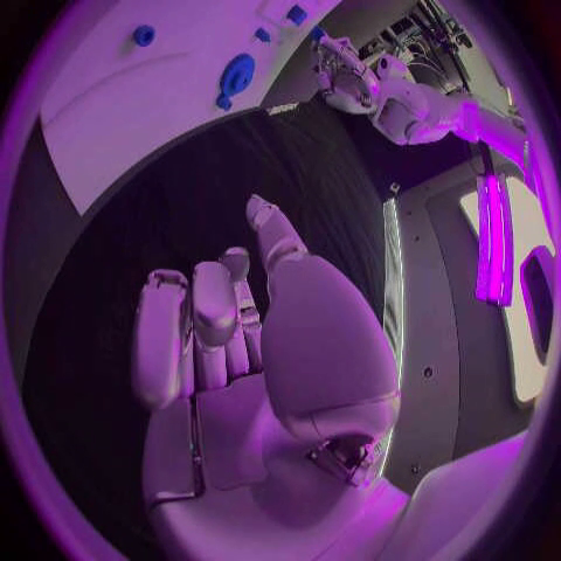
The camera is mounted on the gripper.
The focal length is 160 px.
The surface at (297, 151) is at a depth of 1000 mm.
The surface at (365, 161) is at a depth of 2148 mm.
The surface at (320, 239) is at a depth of 994 mm.
